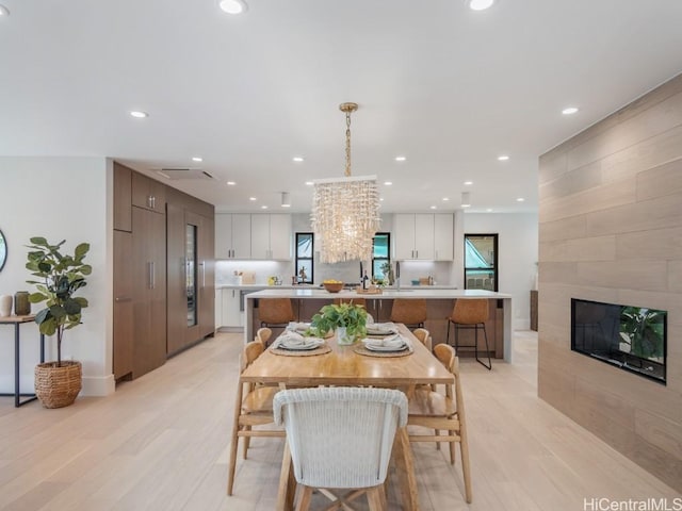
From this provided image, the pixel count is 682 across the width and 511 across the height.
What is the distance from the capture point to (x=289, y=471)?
2.10 m

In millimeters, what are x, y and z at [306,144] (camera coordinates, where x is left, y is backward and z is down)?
(318, -3729, -1023)

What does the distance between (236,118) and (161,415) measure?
263cm

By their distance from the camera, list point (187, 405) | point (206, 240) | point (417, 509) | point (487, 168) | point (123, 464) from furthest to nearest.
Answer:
point (206, 240), point (487, 168), point (187, 405), point (123, 464), point (417, 509)

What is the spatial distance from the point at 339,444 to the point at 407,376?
59 centimetres

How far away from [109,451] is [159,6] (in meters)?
2.87

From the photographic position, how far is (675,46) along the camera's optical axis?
2.08m

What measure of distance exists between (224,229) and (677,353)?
288 inches

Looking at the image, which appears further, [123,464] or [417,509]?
[123,464]

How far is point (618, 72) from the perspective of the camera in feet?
7.75

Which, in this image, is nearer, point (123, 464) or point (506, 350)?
point (123, 464)

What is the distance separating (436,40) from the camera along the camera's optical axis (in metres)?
2.02

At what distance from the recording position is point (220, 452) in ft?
9.46

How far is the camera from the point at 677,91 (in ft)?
7.90

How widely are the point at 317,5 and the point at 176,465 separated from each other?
2.84 metres

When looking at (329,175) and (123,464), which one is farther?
(329,175)

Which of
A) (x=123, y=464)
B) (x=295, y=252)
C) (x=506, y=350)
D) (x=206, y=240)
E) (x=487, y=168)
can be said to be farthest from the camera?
(x=295, y=252)

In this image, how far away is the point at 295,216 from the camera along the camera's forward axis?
8234 mm

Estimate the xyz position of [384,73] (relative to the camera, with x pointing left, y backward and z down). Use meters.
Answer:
(-0.25, -2.37, -1.06)

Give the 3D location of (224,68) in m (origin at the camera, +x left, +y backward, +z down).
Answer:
(0.66, -2.30, -1.06)

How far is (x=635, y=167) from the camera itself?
2.74 meters

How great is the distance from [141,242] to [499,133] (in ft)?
13.3

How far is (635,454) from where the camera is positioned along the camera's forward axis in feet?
8.84
